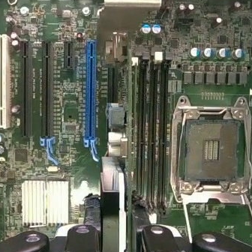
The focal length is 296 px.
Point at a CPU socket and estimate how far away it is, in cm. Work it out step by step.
Location: (211, 149)
Edge pixels: (211, 106), (211, 196)
Size in the image = 196 − 106 = 90 px
Physical size ≈ 8.4 cm
Depth = focal length × physical size ÷ size in the image = 296 × 8.4 ÷ 90 = 27.6 cm
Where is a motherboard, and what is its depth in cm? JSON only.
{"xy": [220, 29], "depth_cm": 27.6}
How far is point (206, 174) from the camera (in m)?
0.282
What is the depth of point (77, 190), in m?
0.286
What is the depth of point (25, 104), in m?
0.279
